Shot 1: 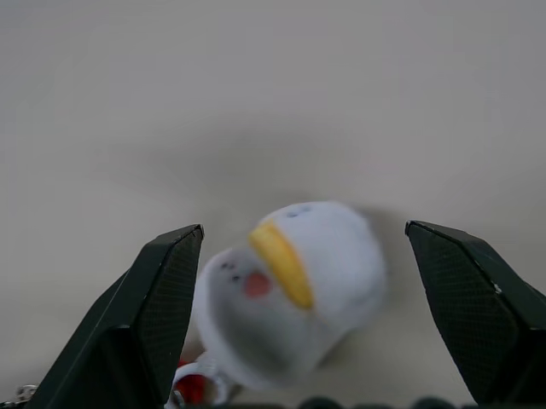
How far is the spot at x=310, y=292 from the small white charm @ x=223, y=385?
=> Approximately 4.9 centimetres.
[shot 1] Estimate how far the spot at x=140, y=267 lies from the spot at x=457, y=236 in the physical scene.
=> Approximately 7.4 centimetres.
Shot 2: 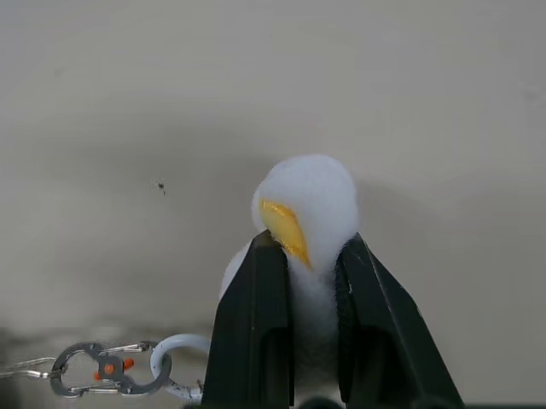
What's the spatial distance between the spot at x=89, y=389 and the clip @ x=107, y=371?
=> Approximately 0.7 centimetres.
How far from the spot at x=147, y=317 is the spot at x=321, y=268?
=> Approximately 7.9 centimetres.
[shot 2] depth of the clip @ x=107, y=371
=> Approximately 11.2 centimetres.
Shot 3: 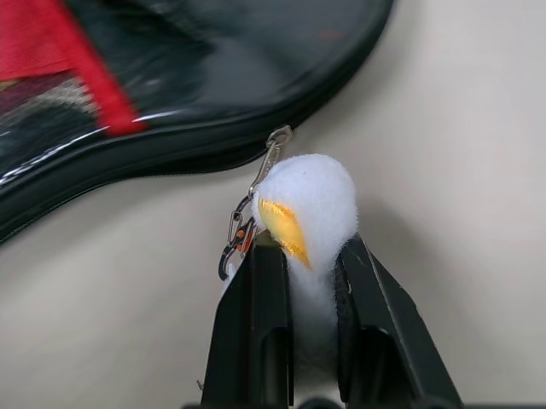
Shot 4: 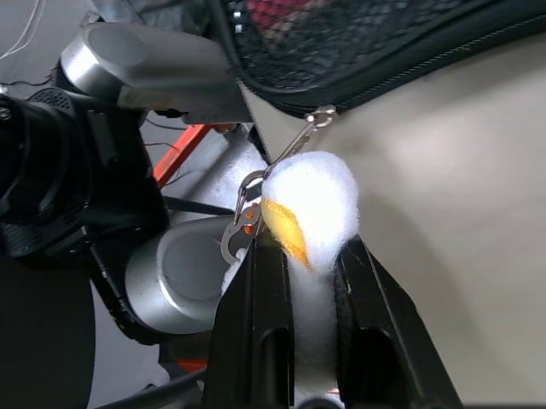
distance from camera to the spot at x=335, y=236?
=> Approximately 7.4 centimetres.
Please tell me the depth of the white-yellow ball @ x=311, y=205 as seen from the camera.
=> Approximately 7.5 centimetres.
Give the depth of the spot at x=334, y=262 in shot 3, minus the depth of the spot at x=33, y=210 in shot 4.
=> -13.9 centimetres.
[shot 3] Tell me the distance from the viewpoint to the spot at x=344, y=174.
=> Approximately 8.2 centimetres.
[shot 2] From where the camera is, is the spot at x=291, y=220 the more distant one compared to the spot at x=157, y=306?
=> No.
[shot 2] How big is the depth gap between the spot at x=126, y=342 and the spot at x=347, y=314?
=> Approximately 5.5 centimetres.
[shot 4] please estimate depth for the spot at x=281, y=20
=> Approximately 12.9 centimetres.
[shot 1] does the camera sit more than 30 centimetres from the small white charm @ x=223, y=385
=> No.
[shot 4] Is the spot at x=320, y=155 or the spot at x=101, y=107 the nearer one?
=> The spot at x=320, y=155.
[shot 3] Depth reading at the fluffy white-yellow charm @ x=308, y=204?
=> Approximately 7.3 centimetres.
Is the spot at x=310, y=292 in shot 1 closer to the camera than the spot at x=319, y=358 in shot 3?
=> No.
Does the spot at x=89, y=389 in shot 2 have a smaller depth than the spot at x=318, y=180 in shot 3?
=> No.
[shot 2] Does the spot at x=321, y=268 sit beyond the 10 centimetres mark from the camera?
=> No.
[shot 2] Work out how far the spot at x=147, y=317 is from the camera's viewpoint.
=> Approximately 12.0 centimetres.
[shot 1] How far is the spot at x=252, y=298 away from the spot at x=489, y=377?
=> Approximately 6.7 centimetres.
